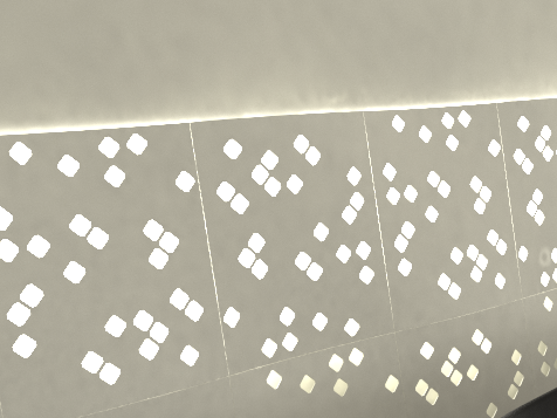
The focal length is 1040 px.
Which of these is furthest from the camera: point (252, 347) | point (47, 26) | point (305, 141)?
point (305, 141)

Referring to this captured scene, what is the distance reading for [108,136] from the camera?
2.55 meters

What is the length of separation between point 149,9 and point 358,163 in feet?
2.38

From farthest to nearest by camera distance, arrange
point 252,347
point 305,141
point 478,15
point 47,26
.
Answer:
point 478,15, point 305,141, point 252,347, point 47,26

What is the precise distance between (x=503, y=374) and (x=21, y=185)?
168 centimetres

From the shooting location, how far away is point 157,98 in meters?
2.69

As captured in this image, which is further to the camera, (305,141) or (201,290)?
(305,141)

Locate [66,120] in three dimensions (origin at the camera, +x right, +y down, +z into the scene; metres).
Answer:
(-0.50, -0.21, 2.53)

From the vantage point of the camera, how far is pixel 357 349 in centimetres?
295

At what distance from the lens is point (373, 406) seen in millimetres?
2954

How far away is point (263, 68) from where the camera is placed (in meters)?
2.90

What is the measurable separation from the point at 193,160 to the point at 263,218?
0.25 m

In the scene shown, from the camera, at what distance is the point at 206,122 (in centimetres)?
269

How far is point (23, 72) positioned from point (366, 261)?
3.55 ft

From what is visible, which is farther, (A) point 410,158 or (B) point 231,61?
(A) point 410,158

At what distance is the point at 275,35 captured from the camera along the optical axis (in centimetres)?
294

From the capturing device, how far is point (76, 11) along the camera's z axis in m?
2.58

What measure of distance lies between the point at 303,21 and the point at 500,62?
0.85 m

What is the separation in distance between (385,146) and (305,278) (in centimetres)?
50

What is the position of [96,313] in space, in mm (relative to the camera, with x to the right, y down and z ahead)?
(-422, 244, 2450)

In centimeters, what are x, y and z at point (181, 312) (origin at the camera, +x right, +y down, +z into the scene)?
(-24, 26, 259)

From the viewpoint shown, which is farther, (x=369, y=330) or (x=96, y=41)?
(x=369, y=330)

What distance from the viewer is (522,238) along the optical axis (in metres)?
3.42
